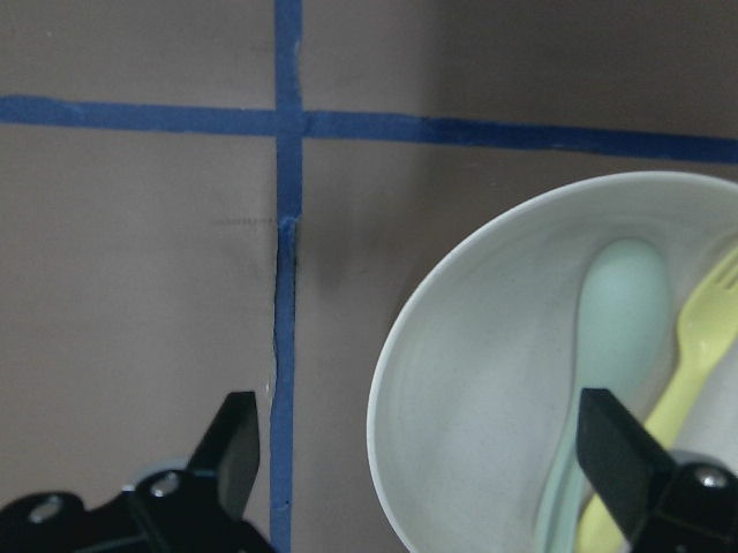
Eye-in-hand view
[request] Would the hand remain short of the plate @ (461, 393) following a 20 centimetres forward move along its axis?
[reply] No
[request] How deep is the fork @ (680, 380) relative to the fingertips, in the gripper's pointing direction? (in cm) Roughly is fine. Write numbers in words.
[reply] Six centimetres
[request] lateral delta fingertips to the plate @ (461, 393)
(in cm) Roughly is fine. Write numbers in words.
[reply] Two centimetres right
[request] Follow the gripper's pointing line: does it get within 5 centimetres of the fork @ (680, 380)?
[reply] No
